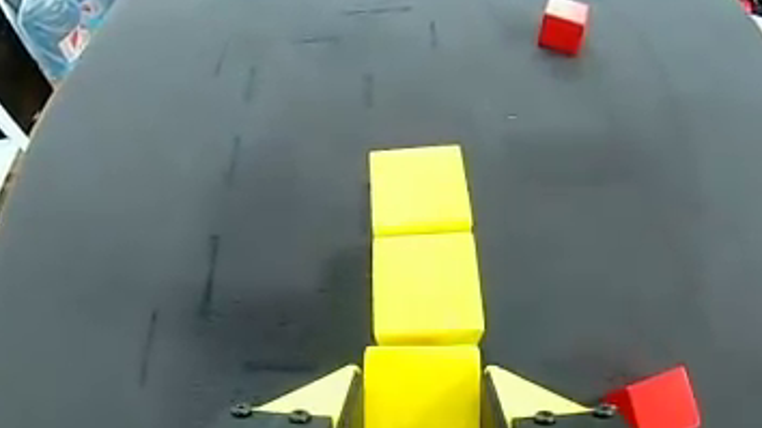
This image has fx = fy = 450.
Interpolating halfway from the end yellow cube at (x=416, y=181) toward the red cube at (x=655, y=405), is the new point to the left or right of where you started?
=> right
To push the end yellow cube at (x=416, y=181) toward the red cube at (x=655, y=405), which side of the end yellow cube at (x=416, y=181) does my hand go on, left or right, from the camera's view?
=> left
